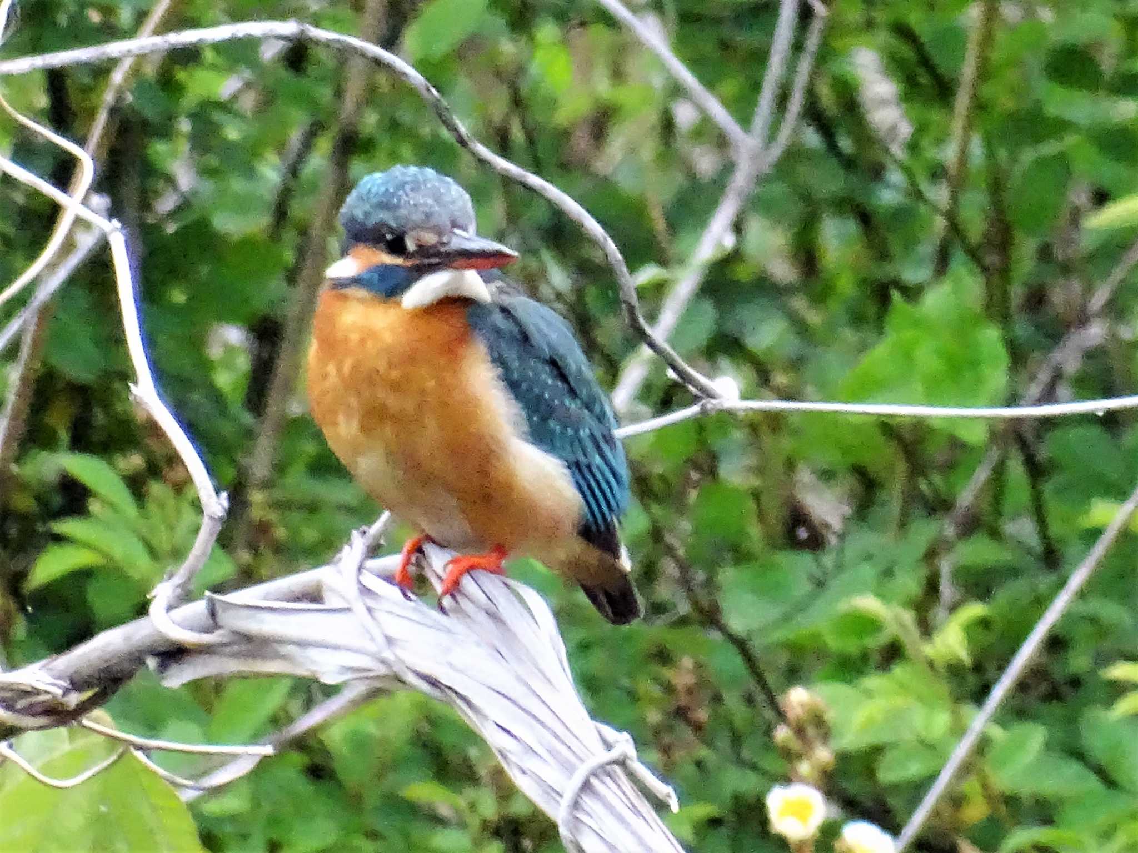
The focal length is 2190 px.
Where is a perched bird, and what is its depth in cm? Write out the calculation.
Position in the image: (465, 395)
Opposite edges: (349, 197), (619, 623)
Size in the image = sqrt((619 - 349)**2 + (623 - 197)**2) = 504 px
Physical size ~ 12.8 cm
Distance from the camera = focal length * physical size / size in the image = 2190 * 12.8 / 504 = 55.6 cm
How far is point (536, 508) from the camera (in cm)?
56.8
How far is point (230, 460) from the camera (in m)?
0.721
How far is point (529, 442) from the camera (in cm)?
57.4
